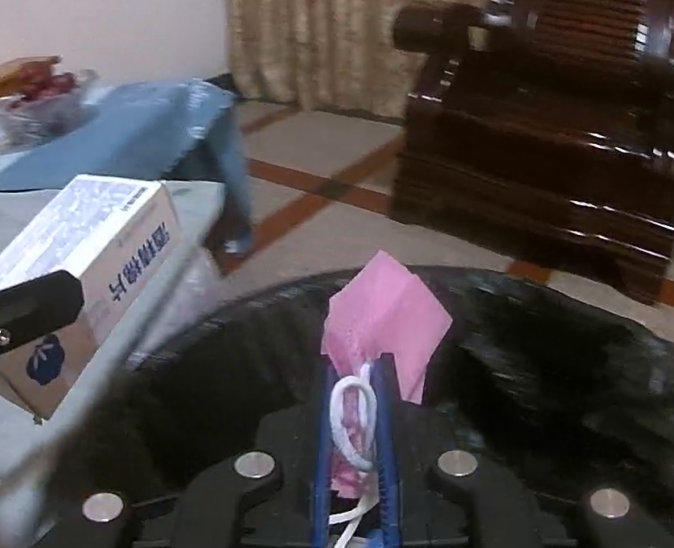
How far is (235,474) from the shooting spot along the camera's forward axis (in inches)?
3.10

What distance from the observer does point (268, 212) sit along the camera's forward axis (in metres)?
1.534

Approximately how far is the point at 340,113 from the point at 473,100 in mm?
1167

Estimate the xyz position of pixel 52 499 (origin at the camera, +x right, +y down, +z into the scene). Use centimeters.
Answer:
(-16.2, 13.1, 22.7)

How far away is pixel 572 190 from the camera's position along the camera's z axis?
3.506ft

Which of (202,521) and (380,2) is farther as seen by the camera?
(380,2)

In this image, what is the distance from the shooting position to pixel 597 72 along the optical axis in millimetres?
1336

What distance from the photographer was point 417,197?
1366mm

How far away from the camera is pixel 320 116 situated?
7.526ft

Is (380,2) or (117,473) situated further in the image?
(380,2)

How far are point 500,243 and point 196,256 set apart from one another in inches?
40.59

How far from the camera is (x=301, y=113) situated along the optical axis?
2358 mm

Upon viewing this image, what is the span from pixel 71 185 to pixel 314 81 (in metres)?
2.325

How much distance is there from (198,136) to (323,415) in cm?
103.1

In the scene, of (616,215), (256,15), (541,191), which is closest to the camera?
(616,215)

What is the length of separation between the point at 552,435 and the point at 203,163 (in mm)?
1024

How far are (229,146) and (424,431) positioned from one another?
1165 millimetres

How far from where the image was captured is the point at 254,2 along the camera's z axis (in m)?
2.277

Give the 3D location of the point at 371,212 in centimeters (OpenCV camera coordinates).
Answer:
(10.6, -18.7, 148.9)

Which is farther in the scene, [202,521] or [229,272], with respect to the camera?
[229,272]

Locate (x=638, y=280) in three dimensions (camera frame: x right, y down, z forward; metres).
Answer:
(0.731, 0.025, 1.046)

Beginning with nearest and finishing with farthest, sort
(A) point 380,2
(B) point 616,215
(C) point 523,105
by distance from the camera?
(B) point 616,215, (C) point 523,105, (A) point 380,2

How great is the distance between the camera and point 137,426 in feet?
0.860
